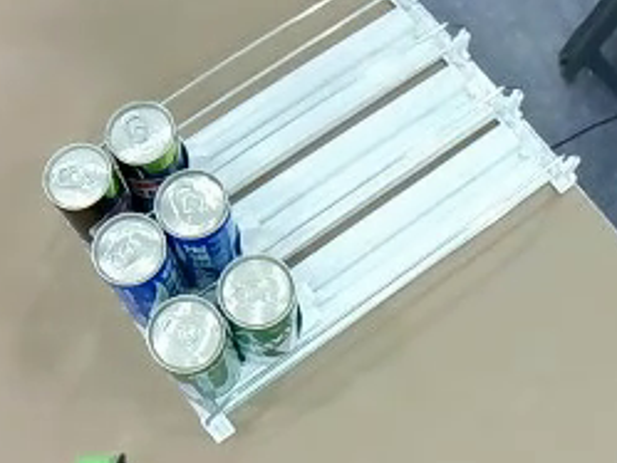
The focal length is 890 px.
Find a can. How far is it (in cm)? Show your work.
Position in the image: (261, 305)
Opposite edges: (219, 305), (298, 305)
Size in pixels = 298 - 219 = 79 px
True size: about 5.2 cm
Depth = focal length * true size / size in pixels = 890 * 5.2 / 79 = 58.6 cm
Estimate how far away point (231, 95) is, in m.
0.786
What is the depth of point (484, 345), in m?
0.722
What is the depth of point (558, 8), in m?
1.877
